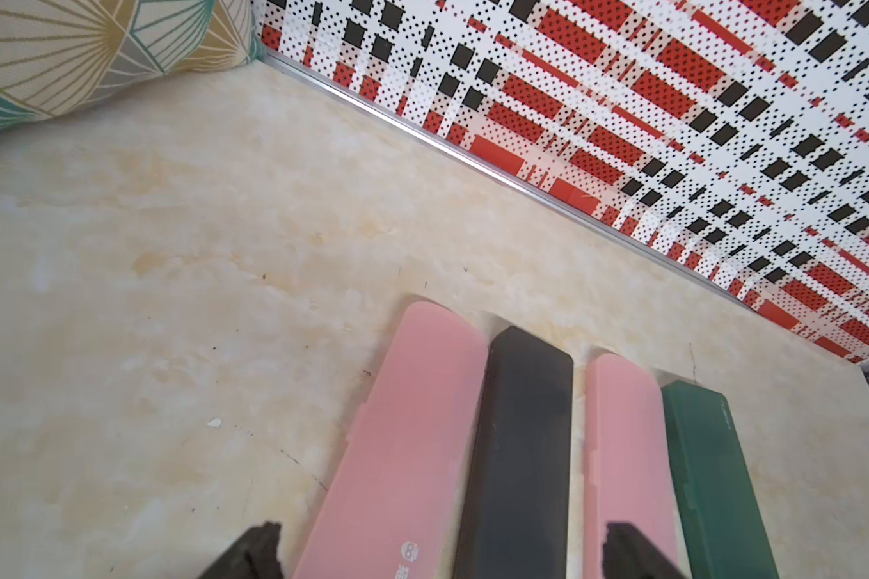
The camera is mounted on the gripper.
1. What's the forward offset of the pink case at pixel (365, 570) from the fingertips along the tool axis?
0.090 meters
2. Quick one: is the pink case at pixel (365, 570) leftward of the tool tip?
Yes
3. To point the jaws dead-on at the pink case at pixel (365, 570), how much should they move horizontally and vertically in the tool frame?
0.040 meters left, 0.146 meters down
